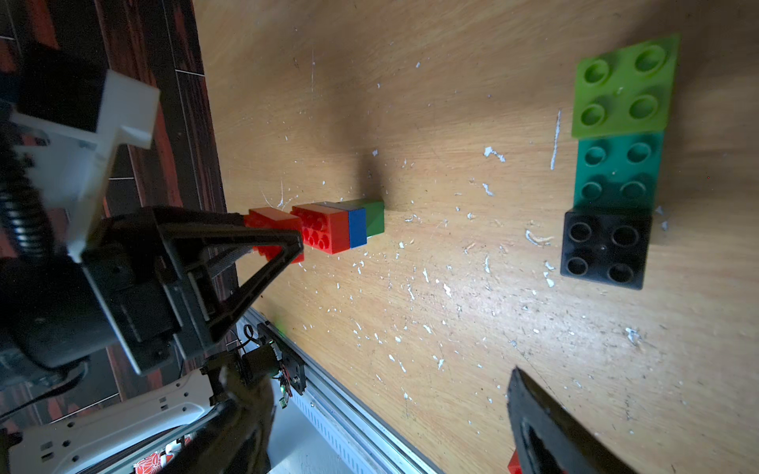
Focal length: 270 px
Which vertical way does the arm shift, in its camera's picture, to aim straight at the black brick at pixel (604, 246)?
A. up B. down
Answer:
A. up
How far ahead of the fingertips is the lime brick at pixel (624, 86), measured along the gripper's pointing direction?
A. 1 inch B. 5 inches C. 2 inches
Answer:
C. 2 inches
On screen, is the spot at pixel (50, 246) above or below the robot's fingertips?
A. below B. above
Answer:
B. above
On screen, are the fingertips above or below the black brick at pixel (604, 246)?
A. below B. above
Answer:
A. below
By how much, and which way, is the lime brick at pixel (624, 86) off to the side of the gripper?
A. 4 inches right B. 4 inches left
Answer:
A. 4 inches right
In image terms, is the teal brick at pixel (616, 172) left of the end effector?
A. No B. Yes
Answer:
A. No
